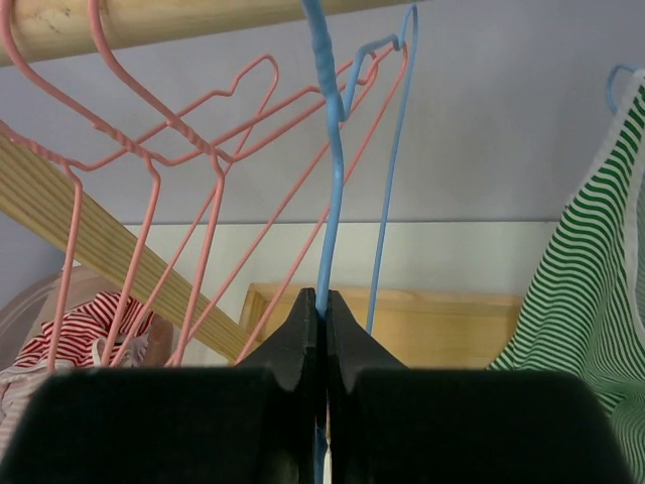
Input: Depth reading at pixel (221,238)?
[A] 32 inches
[B] 68 inches
Output: A
Input: If you measured straight from pixel (215,63) to pixel (412,145) with a ruler, what would you get?
[A] 2 inches
[B] 11 inches
[C] 6 inches
[D] 3 inches
Output: B
Input: Checking: how far is pixel (156,243) from my camera right now?
[A] 33 inches
[B] 55 inches
[C] 152 inches
[D] 91 inches
Output: A
Input: How far apart are pixel (592,261) and pixel (221,238) in real space, point to point?
[A] 42 inches
[B] 25 inches
[C] 70 inches
[D] 117 inches
Output: B
